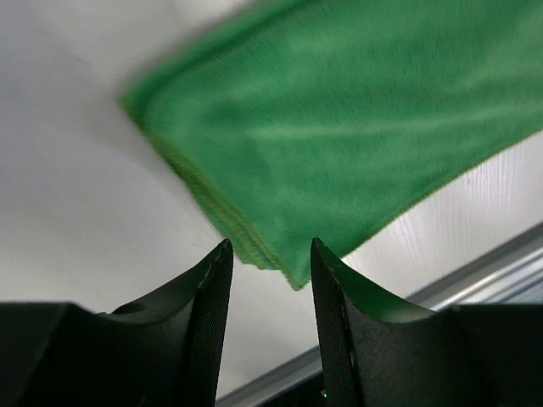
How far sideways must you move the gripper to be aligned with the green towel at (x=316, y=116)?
Should be 25 mm right.

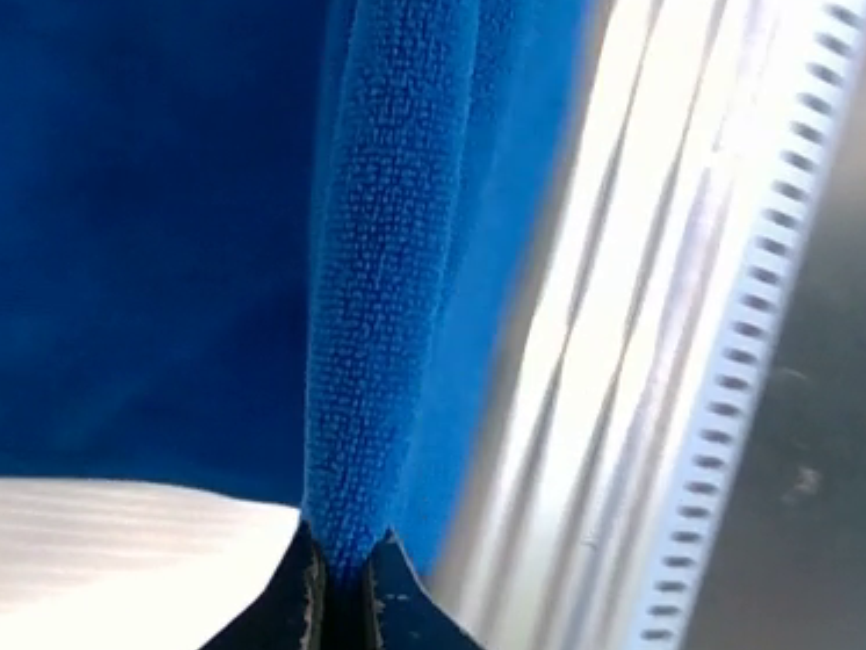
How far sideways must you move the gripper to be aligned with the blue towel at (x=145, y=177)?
Should be 48 mm left.

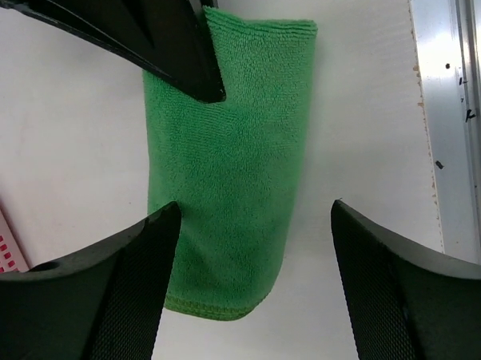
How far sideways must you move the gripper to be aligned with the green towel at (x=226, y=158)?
Should be 12 mm left.

